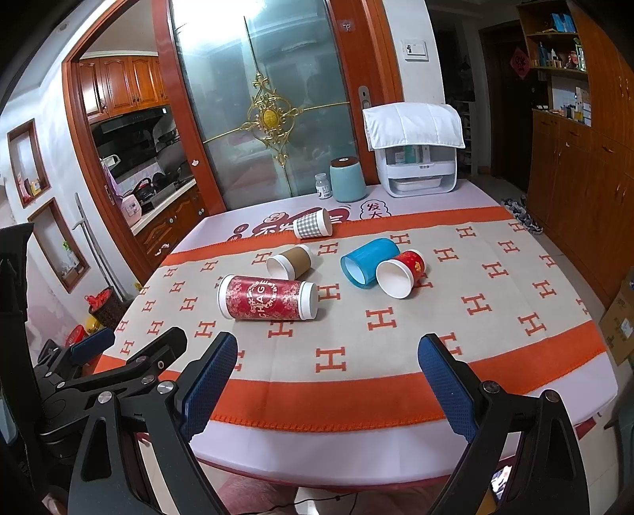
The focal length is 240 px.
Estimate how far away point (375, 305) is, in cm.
43.1
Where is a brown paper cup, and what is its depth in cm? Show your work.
Location: (291, 263)
Edge pixels: (268, 273), (312, 256)
Size in the image = sqrt((312 - 268)**2 + (273 - 256)**2) = 47 px
Real size ~ 10.3 cm
Depth = focal length * real size / size in the image = 240 * 10.3 / 47 = 52.6 cm
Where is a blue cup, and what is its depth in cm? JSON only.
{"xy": [359, 265], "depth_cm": 43.5}
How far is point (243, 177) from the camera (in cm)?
95.4
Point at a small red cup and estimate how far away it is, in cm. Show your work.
Location: (397, 274)
Edge pixels: (380, 286), (424, 265)
Size in the image = sqrt((424 - 380)**2 + (286 - 265)**2) = 49 px
Real size ~ 9.1 cm
Depth = focal length * real size / size in the image = 240 * 9.1 / 49 = 44.6 cm
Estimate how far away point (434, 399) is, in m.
0.27
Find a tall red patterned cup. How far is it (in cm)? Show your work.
Location: (243, 297)
Edge pixels: (267, 319), (268, 278)
Size in the image = sqrt((268 - 267)**2 + (319 - 278)**2) = 41 px
Real size ~ 7.3 cm
Depth = focal length * real size / size in the image = 240 * 7.3 / 41 = 42.7 cm
